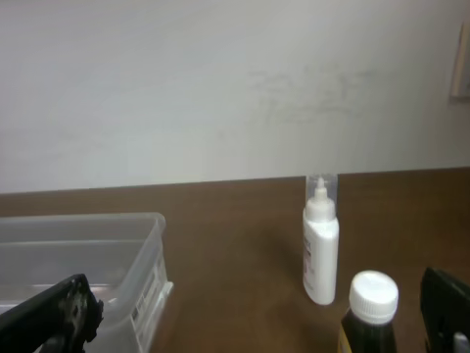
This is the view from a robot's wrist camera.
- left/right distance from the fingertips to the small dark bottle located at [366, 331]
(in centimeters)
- That's 8.1 cm right.
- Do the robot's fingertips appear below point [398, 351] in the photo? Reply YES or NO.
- NO.
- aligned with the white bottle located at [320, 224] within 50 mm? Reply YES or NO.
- NO
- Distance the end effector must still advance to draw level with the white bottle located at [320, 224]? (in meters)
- 0.187 m more.
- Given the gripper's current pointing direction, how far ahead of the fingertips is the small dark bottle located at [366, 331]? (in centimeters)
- Approx. 7.6 cm.
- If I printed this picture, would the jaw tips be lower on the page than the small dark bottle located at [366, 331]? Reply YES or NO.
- NO.
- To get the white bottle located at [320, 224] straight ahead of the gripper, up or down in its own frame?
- You'd move down.
